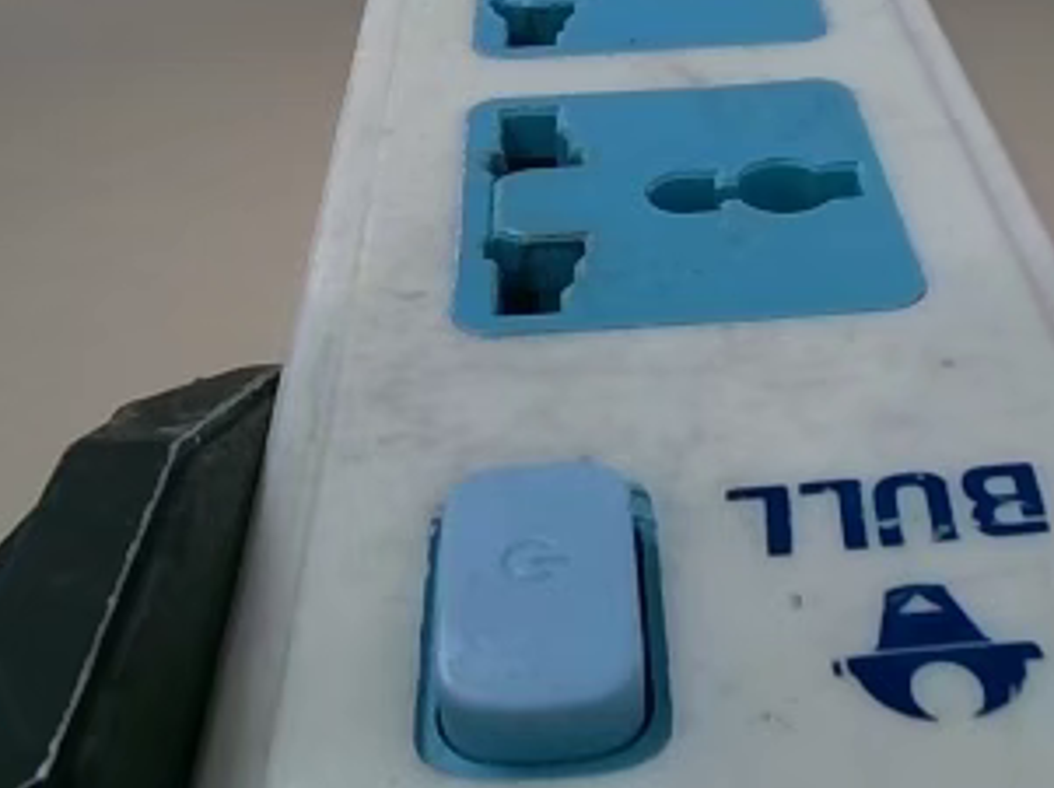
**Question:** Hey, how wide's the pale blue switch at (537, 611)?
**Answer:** 1.1 cm

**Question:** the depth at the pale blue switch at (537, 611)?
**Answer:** 6.7 cm

